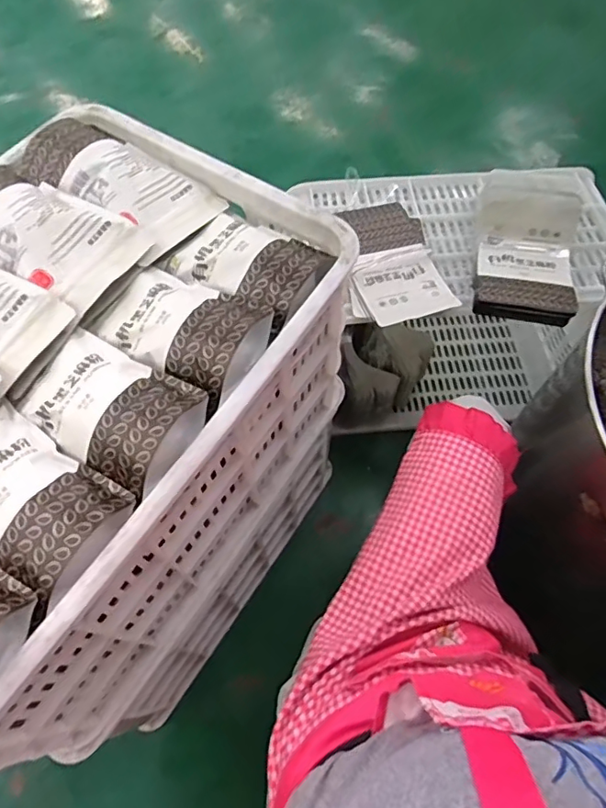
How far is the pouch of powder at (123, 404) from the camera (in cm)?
46.8
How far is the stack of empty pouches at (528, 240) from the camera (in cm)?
79.8
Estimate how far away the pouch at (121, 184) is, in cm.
60.1
